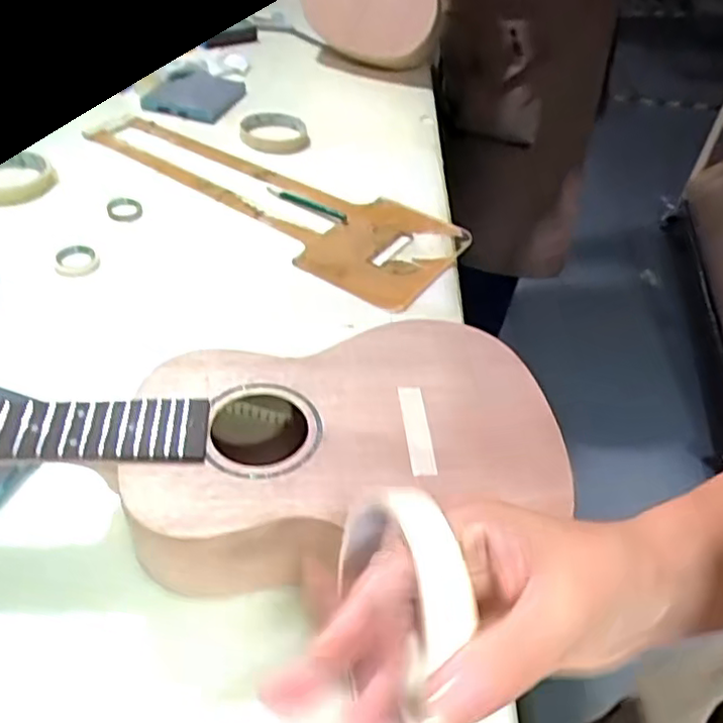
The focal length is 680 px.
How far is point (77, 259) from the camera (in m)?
0.615
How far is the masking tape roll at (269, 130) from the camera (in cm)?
81.2
